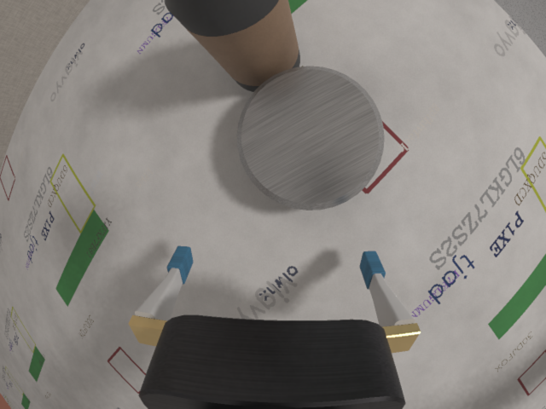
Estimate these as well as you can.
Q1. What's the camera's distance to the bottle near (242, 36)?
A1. 4.0 inches

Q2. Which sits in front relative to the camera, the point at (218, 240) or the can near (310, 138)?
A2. the can near (310, 138)

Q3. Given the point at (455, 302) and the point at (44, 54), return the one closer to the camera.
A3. the point at (455, 302)

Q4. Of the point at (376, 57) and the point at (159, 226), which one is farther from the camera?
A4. the point at (159, 226)

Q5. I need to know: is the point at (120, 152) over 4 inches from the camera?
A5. yes

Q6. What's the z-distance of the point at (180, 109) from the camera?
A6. 7.6 inches

